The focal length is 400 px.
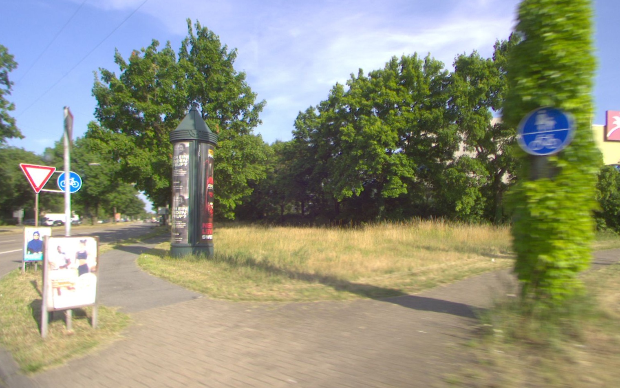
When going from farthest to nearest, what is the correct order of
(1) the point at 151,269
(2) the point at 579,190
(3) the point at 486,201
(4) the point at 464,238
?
(3) the point at 486,201 → (4) the point at 464,238 → (1) the point at 151,269 → (2) the point at 579,190

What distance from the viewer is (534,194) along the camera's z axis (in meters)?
29.7

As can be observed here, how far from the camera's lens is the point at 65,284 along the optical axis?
16.3 ft

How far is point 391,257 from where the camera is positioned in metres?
12.6

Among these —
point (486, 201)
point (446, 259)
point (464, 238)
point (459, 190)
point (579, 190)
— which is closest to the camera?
point (579, 190)

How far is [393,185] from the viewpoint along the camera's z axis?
95.0ft

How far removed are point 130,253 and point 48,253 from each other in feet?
44.9

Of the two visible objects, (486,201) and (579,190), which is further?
(486,201)

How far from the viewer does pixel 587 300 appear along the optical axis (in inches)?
187

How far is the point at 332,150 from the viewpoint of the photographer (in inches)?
1423

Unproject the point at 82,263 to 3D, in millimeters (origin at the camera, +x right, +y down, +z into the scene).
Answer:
(-3016, 888, 5154)

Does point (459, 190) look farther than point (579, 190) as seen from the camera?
Yes

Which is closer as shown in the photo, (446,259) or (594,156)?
(594,156)

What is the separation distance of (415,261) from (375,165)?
57.4 ft

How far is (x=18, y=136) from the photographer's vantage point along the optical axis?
2889cm

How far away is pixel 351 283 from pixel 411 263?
287cm

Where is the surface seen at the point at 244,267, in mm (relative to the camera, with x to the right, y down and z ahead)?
(-1692, 1837, 10236)

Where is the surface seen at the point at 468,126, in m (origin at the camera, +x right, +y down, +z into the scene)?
(10.62, -4.34, 27.67)

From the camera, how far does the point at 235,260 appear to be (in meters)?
11.8

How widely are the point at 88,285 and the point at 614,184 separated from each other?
29274 millimetres

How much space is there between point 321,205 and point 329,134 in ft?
53.5

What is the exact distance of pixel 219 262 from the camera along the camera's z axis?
38.8ft

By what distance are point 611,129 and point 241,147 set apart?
6046 centimetres
